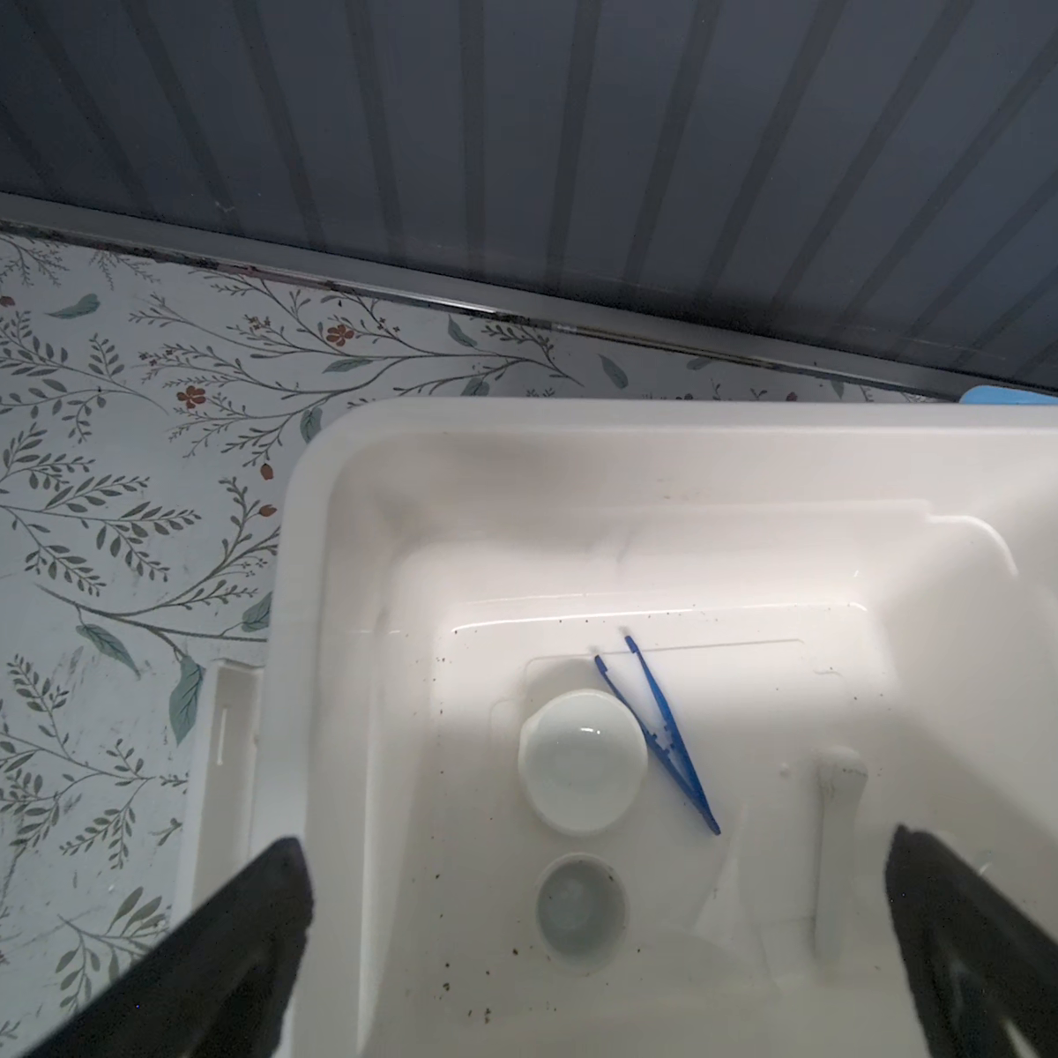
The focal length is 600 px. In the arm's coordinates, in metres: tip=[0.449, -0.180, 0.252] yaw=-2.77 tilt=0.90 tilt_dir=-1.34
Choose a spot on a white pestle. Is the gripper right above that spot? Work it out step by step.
White pestle: at (834, 843)
Where the gripper would land: (516, 834)
Error right in the image ≈ 0.174 m
Error up in the image ≈ -0.007 m
Image right, in the arm's axes = (cos(yaw), sin(yaw)) = (cos(-2.77), sin(-2.77)) = (-0.932, -0.363)
Image up, in the arm's axes = (-sin(yaw), cos(yaw)) = (0.363, -0.932)
Move = error right · image right + error up · image up = 0.174 · (-0.932, -0.363) + (-0.007) · (0.363, -0.932) = (-0.165, -0.057) m
Target = tip + move = (0.449, -0.180) + (-0.165, -0.057) = (0.284, -0.237) m
Length of the move = √((-0.165)² + (-0.057)²) = 0.175 m
Lined up (within 0.02 m)? 0.175 ≥ 0.02, so no
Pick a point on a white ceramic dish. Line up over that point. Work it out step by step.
White ceramic dish: at (583, 761)
Where the gripper would land: (516, 834)
Error right in the image ≈ 0.030 m
Error up in the image ≈ 0.031 m
Image right, in the arm's axes = (cos(yaw), sin(yaw)) = (cos(-2.77), sin(-2.77)) = (-0.932, -0.363)
Image up, in the arm's axes = (-sin(yaw), cos(yaw)) = (0.363, -0.932)
Move = error right · image right + error up · image up = 0.030 · (-0.932, -0.363) + 0.031 · (0.363, -0.932) = (-0.017, -0.040) m
Target = tip + move = (0.449, -0.180) + (-0.017, -0.040) = (0.432, -0.220) m
Length of the move = √((-0.017)² + (-0.040)²) = 0.043 m
Already lined up (within 0.02 m)? 0.043 ≥ 0.02, so no
